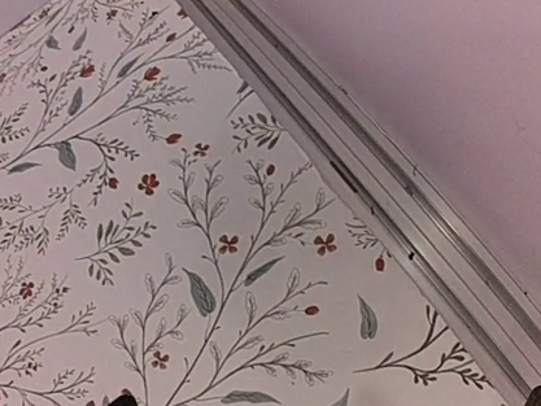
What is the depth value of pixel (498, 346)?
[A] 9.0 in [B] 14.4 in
A

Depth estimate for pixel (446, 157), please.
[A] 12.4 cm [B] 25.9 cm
B

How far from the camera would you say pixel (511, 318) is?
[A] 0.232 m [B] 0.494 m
A

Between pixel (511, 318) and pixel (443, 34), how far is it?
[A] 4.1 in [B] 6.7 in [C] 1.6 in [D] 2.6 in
B

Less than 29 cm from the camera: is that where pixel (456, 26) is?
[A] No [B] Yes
B

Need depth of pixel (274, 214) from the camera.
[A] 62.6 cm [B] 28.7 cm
B

